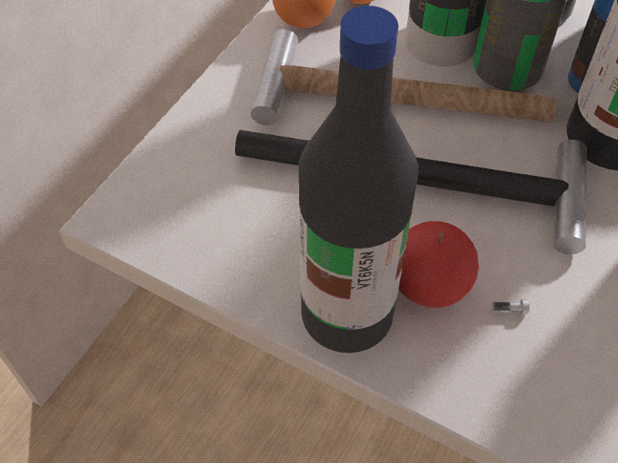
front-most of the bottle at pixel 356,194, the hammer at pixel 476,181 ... the bottle
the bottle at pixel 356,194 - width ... 7.3 centimetres
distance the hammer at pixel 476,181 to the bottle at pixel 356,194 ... 26.2 centimetres
